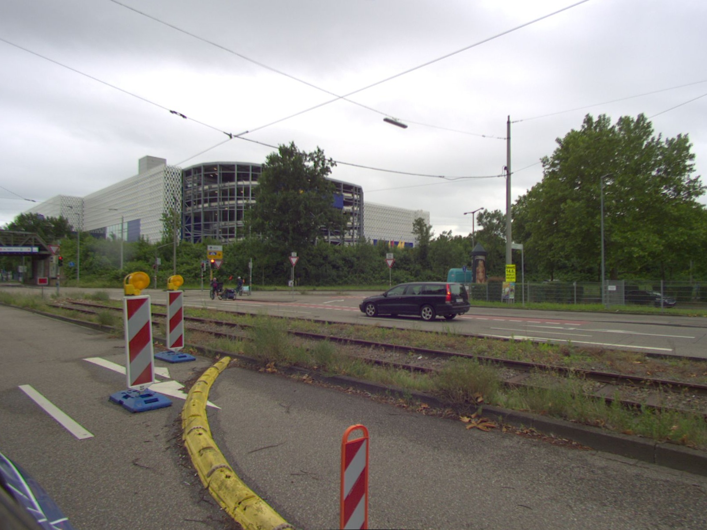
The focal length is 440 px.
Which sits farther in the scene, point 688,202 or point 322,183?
point 322,183

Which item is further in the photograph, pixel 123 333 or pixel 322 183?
pixel 322 183

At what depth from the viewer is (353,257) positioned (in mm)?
75778

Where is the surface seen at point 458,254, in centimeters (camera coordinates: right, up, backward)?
(1629, 163, -6751)

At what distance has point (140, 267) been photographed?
210 feet

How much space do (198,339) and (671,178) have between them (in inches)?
1523

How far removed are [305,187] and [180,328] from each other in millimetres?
59466

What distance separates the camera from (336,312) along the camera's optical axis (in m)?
21.5

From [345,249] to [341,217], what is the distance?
10596mm

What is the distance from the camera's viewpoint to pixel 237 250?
74.9 metres

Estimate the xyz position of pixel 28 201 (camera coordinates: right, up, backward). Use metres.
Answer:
(-16.68, 3.20, -23.45)

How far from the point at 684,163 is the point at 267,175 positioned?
50868 millimetres

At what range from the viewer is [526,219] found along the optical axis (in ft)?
148

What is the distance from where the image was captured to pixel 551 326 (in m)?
14.5

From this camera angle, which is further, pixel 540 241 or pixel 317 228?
pixel 317 228

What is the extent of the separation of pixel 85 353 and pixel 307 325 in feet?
20.8

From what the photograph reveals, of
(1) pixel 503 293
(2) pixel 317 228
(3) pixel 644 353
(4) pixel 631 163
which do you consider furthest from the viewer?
(2) pixel 317 228

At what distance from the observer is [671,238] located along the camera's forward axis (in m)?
33.1

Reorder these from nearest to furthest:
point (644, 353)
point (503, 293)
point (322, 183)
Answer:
point (644, 353) → point (503, 293) → point (322, 183)

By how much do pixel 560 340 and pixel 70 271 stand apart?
72.5 m

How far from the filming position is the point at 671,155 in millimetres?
34715

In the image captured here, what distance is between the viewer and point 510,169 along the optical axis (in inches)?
940

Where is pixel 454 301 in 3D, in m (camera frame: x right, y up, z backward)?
(3.56, -1.25, -15.43)
